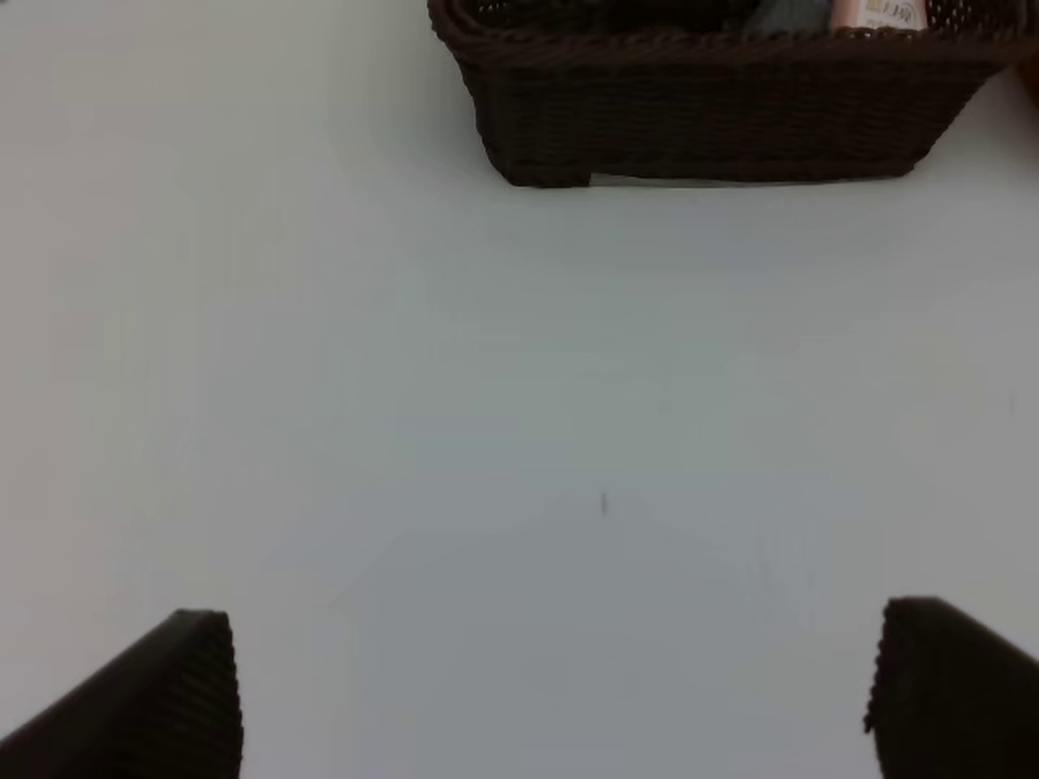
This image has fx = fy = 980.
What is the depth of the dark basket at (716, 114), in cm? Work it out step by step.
True span ≈ 24.3 cm
Opposite edges: (469, 94), (973, 94)
Apparent span = 973 − 469 = 504 px
Depth = focal length × true span ÷ apparent span = 980 × 24.3 ÷ 504 = 47.2 cm
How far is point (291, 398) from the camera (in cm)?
43.5
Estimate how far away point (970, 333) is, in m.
0.472
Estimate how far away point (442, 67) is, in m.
0.592
